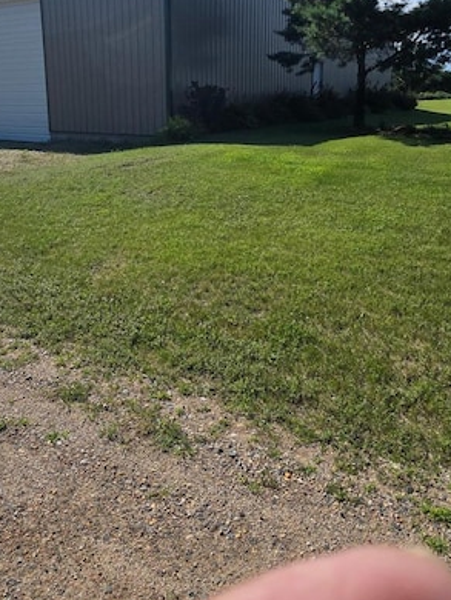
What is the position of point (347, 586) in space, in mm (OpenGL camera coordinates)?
(129, -295, -683)

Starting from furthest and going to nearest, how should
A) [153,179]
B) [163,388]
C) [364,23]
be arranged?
[364,23], [153,179], [163,388]

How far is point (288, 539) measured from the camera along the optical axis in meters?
2.57

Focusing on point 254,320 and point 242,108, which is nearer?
point 254,320

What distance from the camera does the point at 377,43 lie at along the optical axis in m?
15.3

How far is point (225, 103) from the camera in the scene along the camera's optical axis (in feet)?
55.9

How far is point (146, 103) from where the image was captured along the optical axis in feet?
50.3

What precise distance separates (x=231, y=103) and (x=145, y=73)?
3456mm

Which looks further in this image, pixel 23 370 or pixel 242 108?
pixel 242 108

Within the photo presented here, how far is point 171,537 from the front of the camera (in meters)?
2.58

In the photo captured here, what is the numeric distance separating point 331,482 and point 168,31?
559 inches

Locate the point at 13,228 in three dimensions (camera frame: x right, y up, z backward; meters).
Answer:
(-2.57, 0.90, -6.76)

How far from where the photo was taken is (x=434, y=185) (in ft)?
25.9

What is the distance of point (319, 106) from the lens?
20.7 meters

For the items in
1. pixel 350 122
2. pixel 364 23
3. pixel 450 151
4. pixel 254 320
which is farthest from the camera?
pixel 350 122

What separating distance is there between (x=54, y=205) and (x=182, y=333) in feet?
14.1

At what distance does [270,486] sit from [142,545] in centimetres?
64

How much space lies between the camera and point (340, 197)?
7.30 m

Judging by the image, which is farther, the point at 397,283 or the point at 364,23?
the point at 364,23

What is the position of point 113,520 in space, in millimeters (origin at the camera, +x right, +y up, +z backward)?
(-488, -911, -2668)

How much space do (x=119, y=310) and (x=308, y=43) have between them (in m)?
14.2

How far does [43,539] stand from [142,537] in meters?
0.41

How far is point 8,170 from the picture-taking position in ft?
39.1
